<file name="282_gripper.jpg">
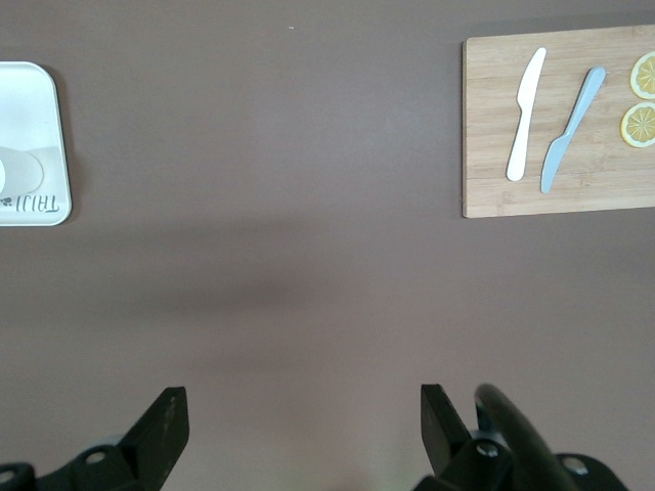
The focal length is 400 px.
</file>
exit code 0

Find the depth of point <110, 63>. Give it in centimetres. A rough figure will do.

53

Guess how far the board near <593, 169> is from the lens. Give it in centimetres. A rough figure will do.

55

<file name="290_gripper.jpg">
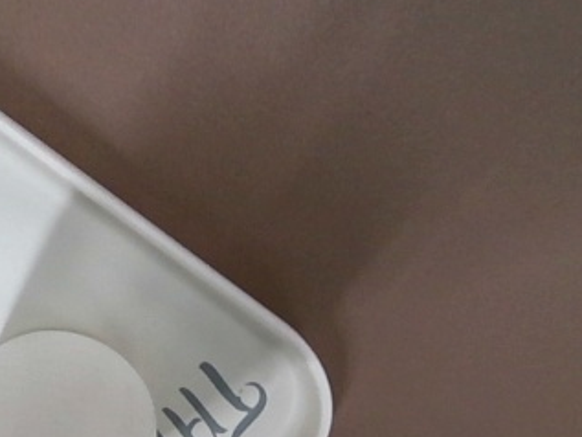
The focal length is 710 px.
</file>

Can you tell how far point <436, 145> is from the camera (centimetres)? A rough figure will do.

20

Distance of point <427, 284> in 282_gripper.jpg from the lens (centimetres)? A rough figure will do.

59

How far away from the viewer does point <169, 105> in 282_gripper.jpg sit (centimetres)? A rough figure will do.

54

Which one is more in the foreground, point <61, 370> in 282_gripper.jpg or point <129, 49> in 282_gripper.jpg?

point <129, 49> in 282_gripper.jpg

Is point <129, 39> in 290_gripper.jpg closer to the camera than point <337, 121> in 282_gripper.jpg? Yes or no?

Yes.

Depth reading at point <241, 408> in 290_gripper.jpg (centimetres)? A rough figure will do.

21

